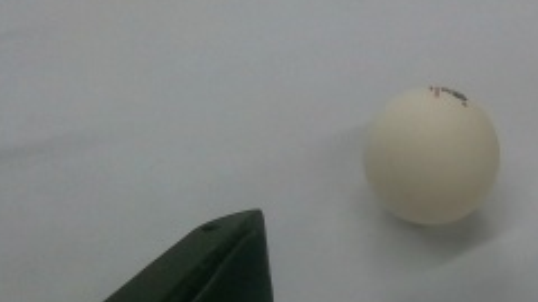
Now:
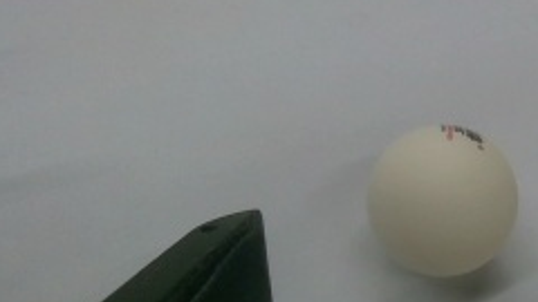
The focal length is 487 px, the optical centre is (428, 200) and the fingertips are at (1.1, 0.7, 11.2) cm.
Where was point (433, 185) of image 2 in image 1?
[422, 137]
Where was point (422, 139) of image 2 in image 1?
[412, 98]
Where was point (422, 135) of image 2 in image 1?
[412, 95]
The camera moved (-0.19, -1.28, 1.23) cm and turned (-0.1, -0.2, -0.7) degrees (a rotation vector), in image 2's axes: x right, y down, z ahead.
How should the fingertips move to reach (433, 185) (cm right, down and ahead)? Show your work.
In image 1: (422, 137)
Lens distortion: small
Corrected for the turn = (422, 137) rotated by (0.1, 0.2, 0.7) degrees = (424, 136)
Shift in y = 136 - 185 = -49 px
Pixels from centre = 136 - 200 = -64 px
Depth = (focal length * move down - pixels from centre * move ahead) / shift = (487 * (-1.28) - (-64) * 1.23) / (-49) = (-623.36 - (-78.72)) / (-49) = -544.64 / (-49) = 11.1 cm
Right of the camera = (x - centre x) * depth / focal length = (433 - 428) * 11.1 / 487 = 0.1 cm
Down from the camera = (y - centre y) * depth / focal length = (185 - 200) * 11.1 / 487 = -0.3 cm
Offset = (right, down, depth) - fingertips = (0.1, -0.3, 11.1) - (1.1, 0.7, 11.2) = (-1.0, -1.0, -0.1) cm
Between the fingers? yes
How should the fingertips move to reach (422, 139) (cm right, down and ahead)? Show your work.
In image 1: (412, 98)
Lens distortion: small
Corrected for the turn = (412, 98) rotated by (0.1, 0.2, 0.7) degrees = (415, 97)
Shift in y = 97 - 139 = -42 px
Pixels from centre = 97 - 200 = -103 px
Depth = (focal length * move down - pixels from centre * move ahead) / shift = (487 * (-1.28) - (-103) * 1.23) / (-42) = (-623.36 - (-126.69)) / (-42) = -496.67 / (-42) = 11.8 cm
Right of the camera = (x - centre x) * depth / focal length = (422 - 428) * 11.8 / 487 = -0.1 cm
Down from the camera = (y - centre y) * depth / focal length = (139 - 200) * 11.8 / 487 = -1.5 cm
Offset = (right, down, depth) - fingertips = (-0.1, -1.5, 11.8) - (1.1, 0.7, 11.2) = (-1.2, -2.2, 0.6) cm
Between the fingers? no
